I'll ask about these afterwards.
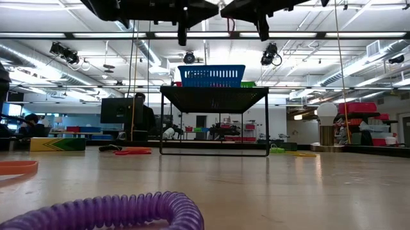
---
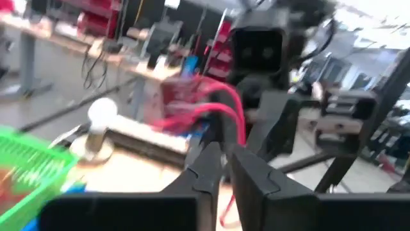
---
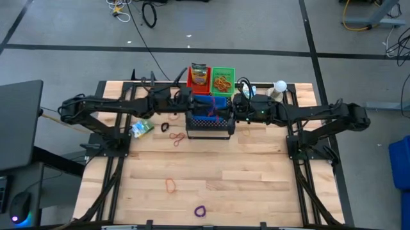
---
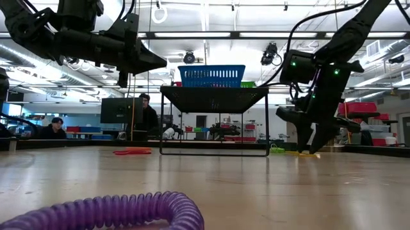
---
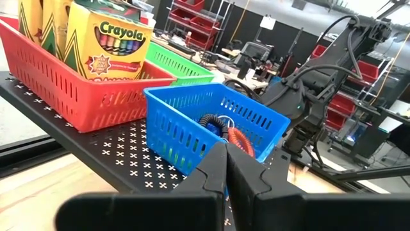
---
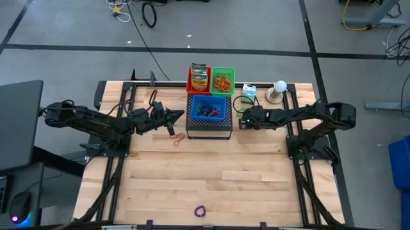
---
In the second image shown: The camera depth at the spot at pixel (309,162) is 23.1 inches.
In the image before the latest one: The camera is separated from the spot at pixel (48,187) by 10.7 inches.
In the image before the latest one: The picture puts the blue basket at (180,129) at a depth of 6.4 inches.
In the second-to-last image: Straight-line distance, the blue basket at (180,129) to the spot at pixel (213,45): 191.5 inches.
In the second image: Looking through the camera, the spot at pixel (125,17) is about 158.9 inches away.
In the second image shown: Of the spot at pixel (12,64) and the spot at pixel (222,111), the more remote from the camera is the spot at pixel (12,64).
